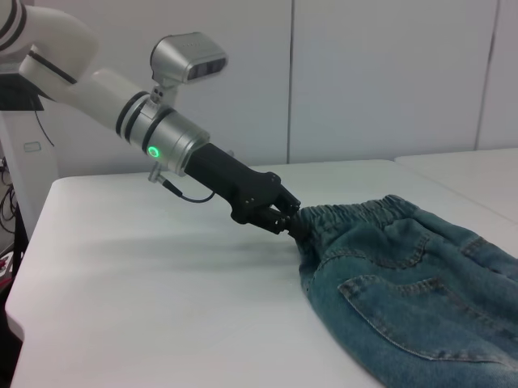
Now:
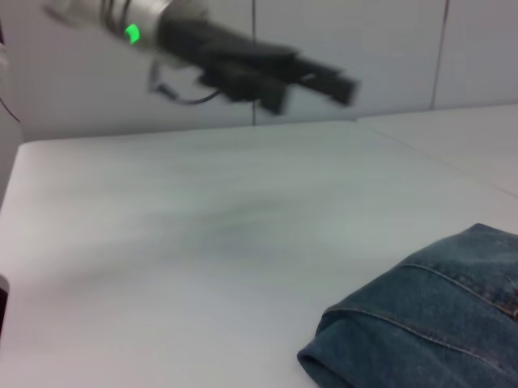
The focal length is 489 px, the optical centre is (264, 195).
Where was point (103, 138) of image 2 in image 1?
[135, 173]
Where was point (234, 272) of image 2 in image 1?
[258, 330]
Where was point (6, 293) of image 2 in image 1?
[21, 341]
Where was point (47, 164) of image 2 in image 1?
[78, 200]
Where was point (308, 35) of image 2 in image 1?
[346, 73]
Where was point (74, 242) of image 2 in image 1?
[95, 288]
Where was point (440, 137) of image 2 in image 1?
[485, 180]
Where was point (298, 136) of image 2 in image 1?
[333, 175]
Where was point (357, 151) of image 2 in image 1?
[395, 194]
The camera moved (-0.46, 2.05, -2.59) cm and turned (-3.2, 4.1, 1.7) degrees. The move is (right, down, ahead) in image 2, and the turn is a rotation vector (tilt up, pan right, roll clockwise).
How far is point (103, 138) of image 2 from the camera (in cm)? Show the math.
Same point in image 1: (135, 173)
Lens distortion: small
With the camera's turn undone = (135, 173) rotated by (3.2, -4.1, -1.7) degrees = (95, 149)
Shift in y = 149 − 138 = 11 px
Pixels from centre = 149 − 195 = -46 px
Depth = (focal length × move down − pixels from centre × move ahead) ÷ shift = (489 × 2.05 − (-46) × (-2.59)) ÷ 11 = (1002.45 − 119.14) ÷ 11 = 883.31 ÷ 11 = 80.3 cm
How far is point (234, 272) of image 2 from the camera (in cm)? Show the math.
Same point in image 1: (258, 330)
Lens distortion: small
With the camera's turn undone = (258, 330) rotated by (3.2, -4.1, -1.7) degrees = (227, 302)
Shift in y = 302 − 272 = 30 px
Pixels from centre = 302 − 195 = 107 px
Depth = (focal length × move down − pixels from centre × move ahead) ÷ shift = (489 × 2.05 − 107 × (-2.59)) ÷ 30 = (1002.45 − (-277.13)) ÷ 30 = 1279.58 ÷ 30 = 42.7 cm
